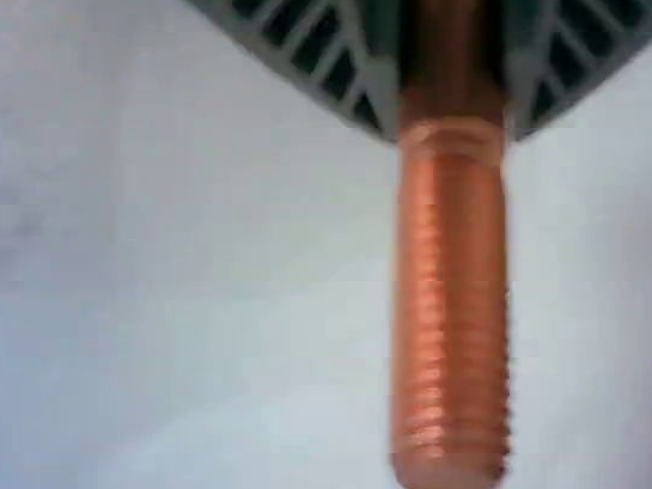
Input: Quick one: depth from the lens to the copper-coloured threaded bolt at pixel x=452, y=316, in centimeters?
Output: Looks like 7.6 centimetres.
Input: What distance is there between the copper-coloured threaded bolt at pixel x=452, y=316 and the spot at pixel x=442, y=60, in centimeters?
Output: Close to 3.9 centimetres.
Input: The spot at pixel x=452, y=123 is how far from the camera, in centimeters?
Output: 8.3 centimetres, roughly.
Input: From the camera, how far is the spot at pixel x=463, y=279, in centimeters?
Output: 7.8 centimetres.
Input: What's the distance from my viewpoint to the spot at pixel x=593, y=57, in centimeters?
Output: The depth is 7.5 centimetres.
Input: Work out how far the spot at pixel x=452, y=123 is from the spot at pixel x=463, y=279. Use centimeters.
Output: Around 2.4 centimetres, point to point.
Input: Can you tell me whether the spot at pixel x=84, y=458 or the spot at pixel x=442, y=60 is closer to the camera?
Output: The spot at pixel x=442, y=60 is in front.
